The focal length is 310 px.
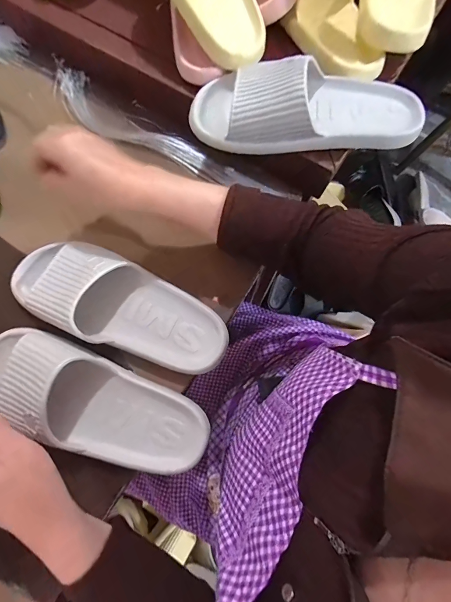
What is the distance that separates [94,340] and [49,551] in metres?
0.192

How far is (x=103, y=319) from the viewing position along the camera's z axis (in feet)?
1.304

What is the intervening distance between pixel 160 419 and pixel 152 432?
1.6cm

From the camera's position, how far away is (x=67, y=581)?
253 millimetres

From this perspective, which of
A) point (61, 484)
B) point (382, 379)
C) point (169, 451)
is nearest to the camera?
point (382, 379)

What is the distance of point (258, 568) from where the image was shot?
0.726ft

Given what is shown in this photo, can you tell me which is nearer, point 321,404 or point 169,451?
point 321,404

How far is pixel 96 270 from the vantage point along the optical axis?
35.5cm

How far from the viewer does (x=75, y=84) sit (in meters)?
0.482

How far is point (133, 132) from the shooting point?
0.455 meters

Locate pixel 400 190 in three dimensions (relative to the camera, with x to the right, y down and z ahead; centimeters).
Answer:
(69.0, -43.5, 123.5)

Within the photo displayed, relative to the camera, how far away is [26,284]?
1.298 ft

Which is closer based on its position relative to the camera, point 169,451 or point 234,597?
point 234,597

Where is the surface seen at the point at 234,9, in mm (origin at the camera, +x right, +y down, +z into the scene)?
(11, -344, 369)

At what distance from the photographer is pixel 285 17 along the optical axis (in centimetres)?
42.1

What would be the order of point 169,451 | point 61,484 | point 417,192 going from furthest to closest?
1. point 417,192
2. point 169,451
3. point 61,484

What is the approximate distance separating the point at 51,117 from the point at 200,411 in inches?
19.02

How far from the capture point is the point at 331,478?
0.219 m

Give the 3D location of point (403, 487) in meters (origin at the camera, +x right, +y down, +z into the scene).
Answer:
(0.082, 0.087, 0.145)

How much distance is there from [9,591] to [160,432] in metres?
0.223

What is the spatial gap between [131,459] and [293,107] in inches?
16.33

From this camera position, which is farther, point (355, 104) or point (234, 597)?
point (355, 104)
